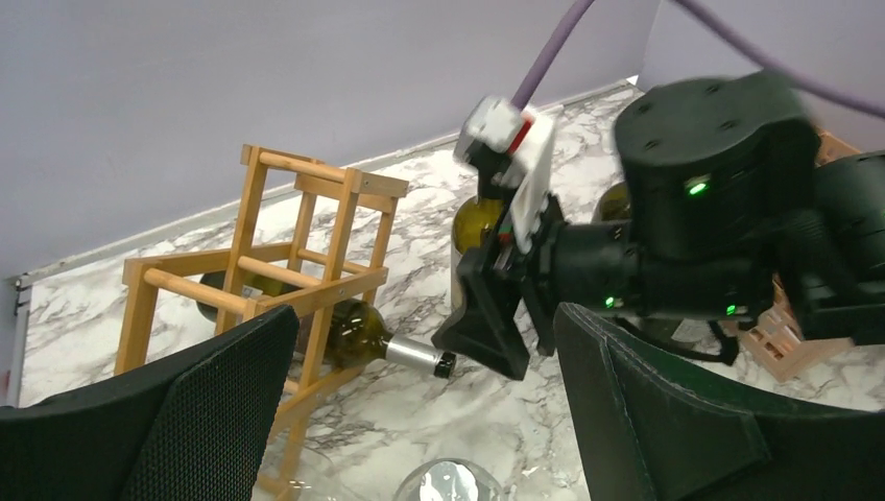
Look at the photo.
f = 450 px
The along-axis distance from the fingertips to the wooden wine rack at x=366, y=190 works out to 23.6 cm.
Measured at the fingertips, my distance to the bottle at x=360, y=341 is 32.9 cm.
The side of the gripper that the wooden wine rack at x=366, y=190 is on is the left.
